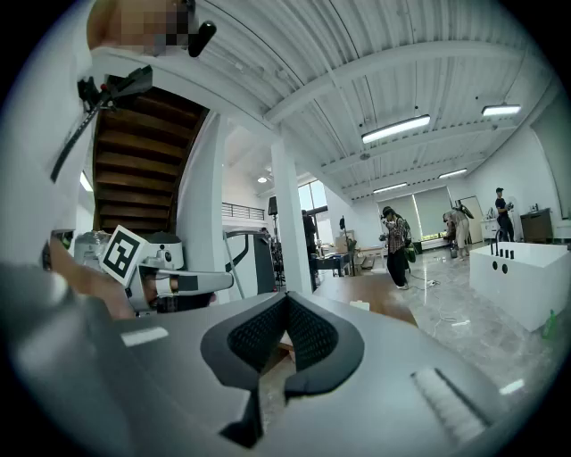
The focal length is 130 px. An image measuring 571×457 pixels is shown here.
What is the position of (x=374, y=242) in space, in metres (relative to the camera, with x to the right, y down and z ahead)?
(3.660, 0.676, 5.079)

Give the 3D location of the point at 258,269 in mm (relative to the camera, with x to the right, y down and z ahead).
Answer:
(-345, 512, 1549)

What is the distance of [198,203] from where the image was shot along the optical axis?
124.8 centimetres

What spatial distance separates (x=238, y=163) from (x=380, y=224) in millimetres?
6961

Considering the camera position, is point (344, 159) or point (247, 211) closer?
point (344, 159)

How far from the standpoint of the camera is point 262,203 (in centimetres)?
856.8

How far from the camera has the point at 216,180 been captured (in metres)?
1.082

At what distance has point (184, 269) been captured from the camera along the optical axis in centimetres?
133.4

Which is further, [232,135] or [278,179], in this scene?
[232,135]

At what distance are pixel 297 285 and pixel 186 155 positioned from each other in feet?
6.990

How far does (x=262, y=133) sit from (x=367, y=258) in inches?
212.10

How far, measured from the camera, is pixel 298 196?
1.728m

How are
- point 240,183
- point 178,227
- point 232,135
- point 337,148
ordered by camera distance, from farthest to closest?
1. point 240,183
2. point 232,135
3. point 337,148
4. point 178,227

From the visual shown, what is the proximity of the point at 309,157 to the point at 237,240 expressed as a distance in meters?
2.081

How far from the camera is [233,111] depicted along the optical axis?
119.2cm

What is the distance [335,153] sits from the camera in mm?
2598

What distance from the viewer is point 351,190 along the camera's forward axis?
14.063 feet
